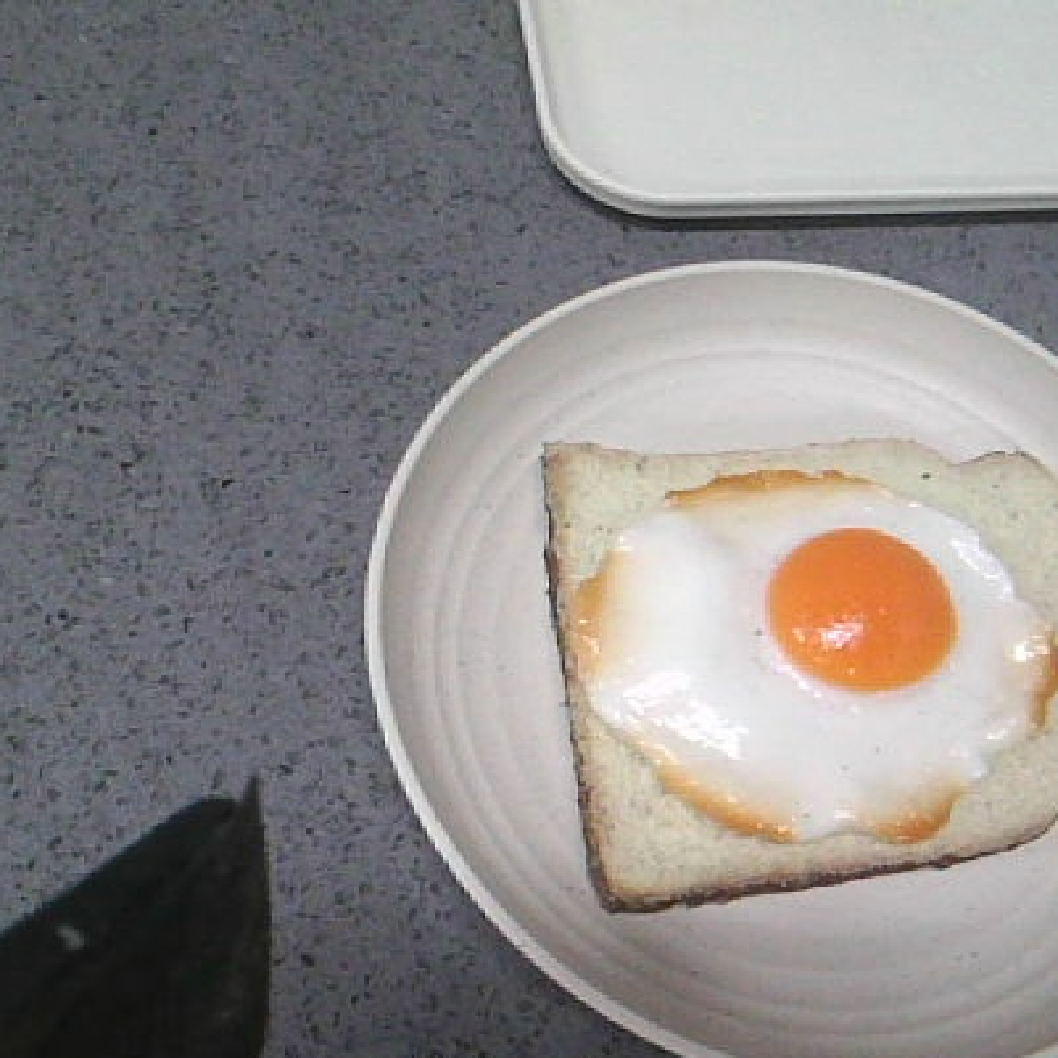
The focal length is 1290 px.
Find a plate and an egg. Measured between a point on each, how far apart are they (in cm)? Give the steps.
Plate: at (919, 982), depth ≈ 26.7 cm
Egg: at (813, 647), depth ≈ 27.8 cm
Offset across the image ≈ 7.1 cm
Depth offset = 27.8 - 26.7 = 1.1 cm
Straight-line distance = sqrt(offset across the image^2 + depth offset^2) = sqrt(7.1^2 + 1.1^2) = 7.2 cm
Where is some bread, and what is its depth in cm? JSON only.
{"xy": [655, 850], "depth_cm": 26.0}
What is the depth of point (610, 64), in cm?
39.8
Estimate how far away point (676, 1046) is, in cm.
23.8
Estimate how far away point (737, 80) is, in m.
0.40
